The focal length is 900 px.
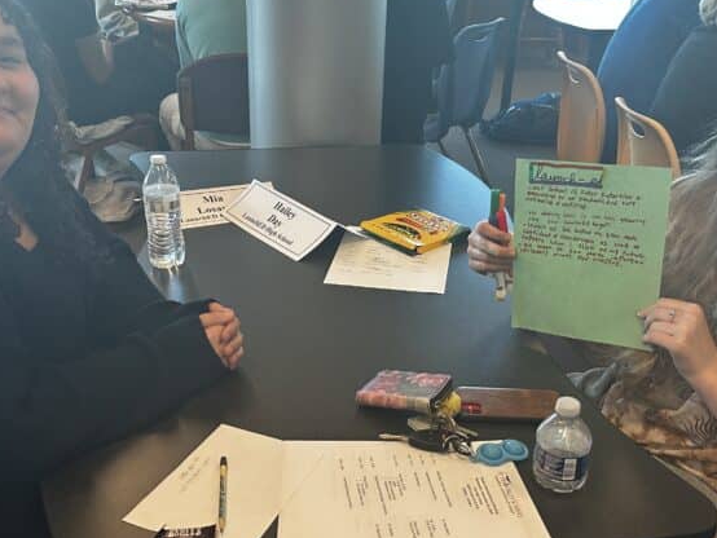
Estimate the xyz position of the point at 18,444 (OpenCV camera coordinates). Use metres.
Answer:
(-0.39, 0.20, 1.01)

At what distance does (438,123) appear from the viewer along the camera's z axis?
3.84 m

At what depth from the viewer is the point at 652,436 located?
134cm

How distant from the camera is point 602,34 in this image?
4.17 metres

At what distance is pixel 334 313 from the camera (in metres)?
1.43

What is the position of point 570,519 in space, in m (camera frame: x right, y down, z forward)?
(0.23, 0.27, 0.98)

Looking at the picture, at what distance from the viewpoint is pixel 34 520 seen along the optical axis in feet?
3.77

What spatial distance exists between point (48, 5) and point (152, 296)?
2.12m

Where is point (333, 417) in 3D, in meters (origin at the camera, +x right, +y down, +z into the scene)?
(-0.03, 0.19, 1.15)

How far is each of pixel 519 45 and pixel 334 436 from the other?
6.21 metres

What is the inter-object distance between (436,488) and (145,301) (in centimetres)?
66

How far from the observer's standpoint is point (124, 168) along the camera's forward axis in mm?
4143

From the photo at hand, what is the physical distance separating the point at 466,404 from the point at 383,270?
480 mm

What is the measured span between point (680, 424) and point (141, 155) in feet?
4.72

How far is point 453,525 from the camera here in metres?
0.95

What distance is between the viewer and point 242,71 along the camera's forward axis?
113 inches

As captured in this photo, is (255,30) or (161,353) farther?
(255,30)

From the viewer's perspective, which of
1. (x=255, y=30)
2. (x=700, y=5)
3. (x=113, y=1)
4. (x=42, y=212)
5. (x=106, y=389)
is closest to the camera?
(x=106, y=389)

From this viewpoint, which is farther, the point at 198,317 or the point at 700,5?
the point at 700,5

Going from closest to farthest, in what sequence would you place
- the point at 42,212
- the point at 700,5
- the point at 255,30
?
1. the point at 42,212
2. the point at 255,30
3. the point at 700,5

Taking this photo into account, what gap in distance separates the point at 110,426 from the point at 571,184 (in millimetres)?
667

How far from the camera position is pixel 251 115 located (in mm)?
2346

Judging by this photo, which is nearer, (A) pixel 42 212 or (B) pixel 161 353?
(B) pixel 161 353
